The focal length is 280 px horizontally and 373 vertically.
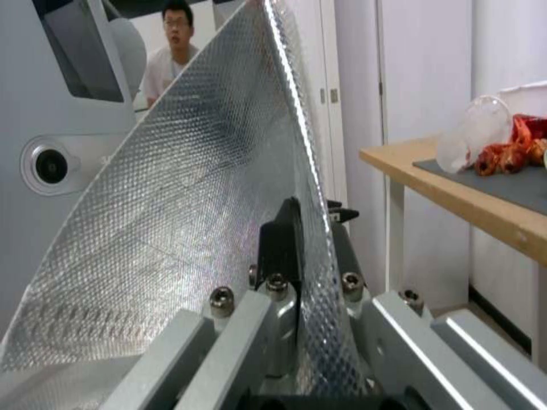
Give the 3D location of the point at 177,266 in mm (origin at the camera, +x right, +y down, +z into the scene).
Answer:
(-62, 28, 173)

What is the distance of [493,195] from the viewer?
36.2 centimetres

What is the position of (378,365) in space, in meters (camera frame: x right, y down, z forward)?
(0.031, 0.036, 0.084)

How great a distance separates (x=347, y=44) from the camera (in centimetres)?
118.7

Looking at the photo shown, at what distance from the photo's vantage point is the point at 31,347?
144 millimetres

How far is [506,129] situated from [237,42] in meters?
0.533

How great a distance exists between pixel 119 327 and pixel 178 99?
105mm

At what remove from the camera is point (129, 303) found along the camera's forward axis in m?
0.164

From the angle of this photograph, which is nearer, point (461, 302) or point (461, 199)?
point (461, 199)

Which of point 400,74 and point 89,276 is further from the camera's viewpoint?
point 400,74

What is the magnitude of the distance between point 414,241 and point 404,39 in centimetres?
70.2

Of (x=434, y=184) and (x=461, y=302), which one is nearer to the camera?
(x=434, y=184)

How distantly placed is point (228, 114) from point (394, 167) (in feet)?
1.761

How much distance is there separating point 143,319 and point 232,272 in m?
0.056

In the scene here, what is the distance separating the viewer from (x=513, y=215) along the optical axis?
11.77 inches

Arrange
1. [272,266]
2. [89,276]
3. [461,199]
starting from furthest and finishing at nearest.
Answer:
[461,199] → [89,276] → [272,266]

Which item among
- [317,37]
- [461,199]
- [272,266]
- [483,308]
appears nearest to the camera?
[272,266]

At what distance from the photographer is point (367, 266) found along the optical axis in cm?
146.1

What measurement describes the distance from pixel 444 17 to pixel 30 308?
4.855 feet

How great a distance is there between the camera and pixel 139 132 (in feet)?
0.505

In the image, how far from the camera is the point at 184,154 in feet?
0.540

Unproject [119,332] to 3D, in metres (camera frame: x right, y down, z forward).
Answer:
(-0.091, 0.055, 0.160)

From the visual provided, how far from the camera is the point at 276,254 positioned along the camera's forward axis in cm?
10.8
